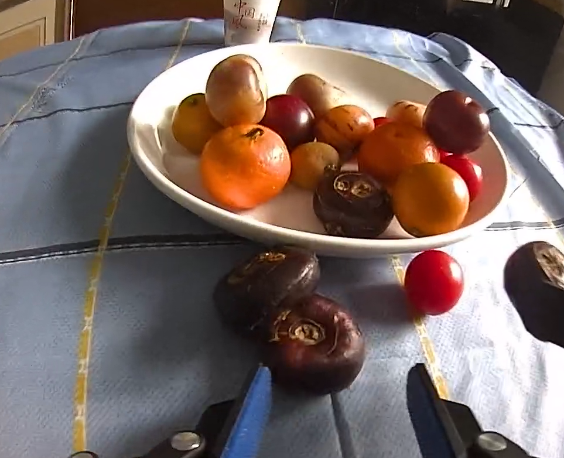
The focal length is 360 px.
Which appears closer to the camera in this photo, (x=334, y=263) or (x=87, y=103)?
(x=334, y=263)

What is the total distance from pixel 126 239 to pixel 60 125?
167mm

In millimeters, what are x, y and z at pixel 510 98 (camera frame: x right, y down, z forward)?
(306, -197, 408)

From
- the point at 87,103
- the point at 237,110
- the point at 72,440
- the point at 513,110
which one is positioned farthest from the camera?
the point at 513,110

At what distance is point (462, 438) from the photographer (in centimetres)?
6.6

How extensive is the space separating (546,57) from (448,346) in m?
1.610

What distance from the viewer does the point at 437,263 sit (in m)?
0.154

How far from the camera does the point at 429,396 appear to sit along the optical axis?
8.6cm

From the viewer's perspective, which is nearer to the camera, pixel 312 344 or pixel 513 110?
pixel 312 344

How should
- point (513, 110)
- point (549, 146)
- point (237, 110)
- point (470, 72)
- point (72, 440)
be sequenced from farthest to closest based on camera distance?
point (470, 72) → point (513, 110) → point (549, 146) → point (237, 110) → point (72, 440)

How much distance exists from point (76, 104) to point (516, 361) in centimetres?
39.1

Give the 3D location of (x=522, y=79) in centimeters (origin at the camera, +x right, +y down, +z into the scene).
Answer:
(96.9, -68.4, 118.6)

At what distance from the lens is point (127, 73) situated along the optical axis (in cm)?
33.4

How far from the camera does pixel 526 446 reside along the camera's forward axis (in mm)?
115

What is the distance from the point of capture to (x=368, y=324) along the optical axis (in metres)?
0.158

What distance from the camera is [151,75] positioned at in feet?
1.082

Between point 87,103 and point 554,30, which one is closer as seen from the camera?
point 87,103

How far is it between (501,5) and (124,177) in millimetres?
1433

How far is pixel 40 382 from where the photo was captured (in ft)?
0.404

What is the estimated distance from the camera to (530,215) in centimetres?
23.6

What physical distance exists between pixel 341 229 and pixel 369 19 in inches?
45.42

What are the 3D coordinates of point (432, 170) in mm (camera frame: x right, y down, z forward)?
(69, -29, 157)

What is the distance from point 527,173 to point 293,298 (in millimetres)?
275
